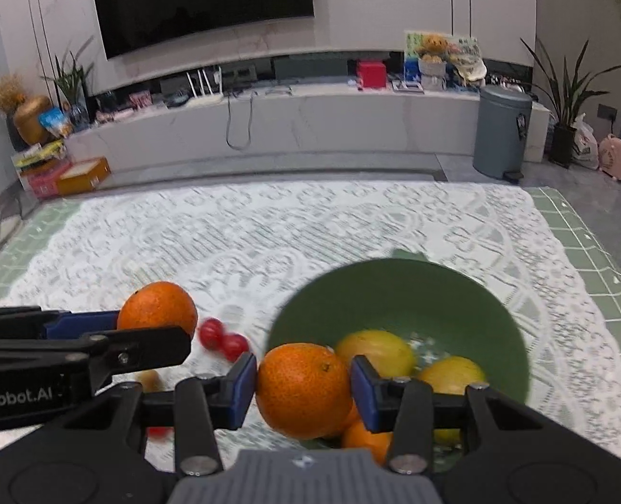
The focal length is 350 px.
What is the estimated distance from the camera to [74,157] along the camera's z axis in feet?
6.24

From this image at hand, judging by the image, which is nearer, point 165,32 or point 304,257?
point 304,257

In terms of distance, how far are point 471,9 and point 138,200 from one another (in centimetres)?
183.4

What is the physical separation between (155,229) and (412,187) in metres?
0.43

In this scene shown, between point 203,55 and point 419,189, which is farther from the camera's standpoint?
point 203,55

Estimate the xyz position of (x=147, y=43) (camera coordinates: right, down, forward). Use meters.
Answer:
(-0.897, -1.192, 1.605)

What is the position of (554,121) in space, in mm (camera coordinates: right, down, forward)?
(1341, -746, 1543)

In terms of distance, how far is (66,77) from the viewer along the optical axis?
1.70 m

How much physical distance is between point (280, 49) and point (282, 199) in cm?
149.8

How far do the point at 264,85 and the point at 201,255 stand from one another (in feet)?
5.39

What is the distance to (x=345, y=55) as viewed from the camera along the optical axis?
5.658 feet

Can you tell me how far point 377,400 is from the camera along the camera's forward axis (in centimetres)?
9.8

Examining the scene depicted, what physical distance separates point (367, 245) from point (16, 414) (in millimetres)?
435

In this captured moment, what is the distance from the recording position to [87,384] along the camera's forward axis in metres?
0.09

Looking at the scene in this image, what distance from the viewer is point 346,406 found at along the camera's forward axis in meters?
0.13

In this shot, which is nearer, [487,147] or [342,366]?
[342,366]

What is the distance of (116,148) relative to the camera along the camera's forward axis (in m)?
1.86

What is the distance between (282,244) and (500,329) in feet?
1.01

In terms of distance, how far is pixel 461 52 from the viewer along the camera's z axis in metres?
1.53

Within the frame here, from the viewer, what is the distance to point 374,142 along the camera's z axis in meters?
1.72

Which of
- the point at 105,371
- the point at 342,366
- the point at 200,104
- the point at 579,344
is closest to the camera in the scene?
the point at 105,371

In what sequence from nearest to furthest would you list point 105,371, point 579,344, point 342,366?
point 105,371 < point 342,366 < point 579,344

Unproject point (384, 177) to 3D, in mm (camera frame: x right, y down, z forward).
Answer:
(326, -332, 1538)
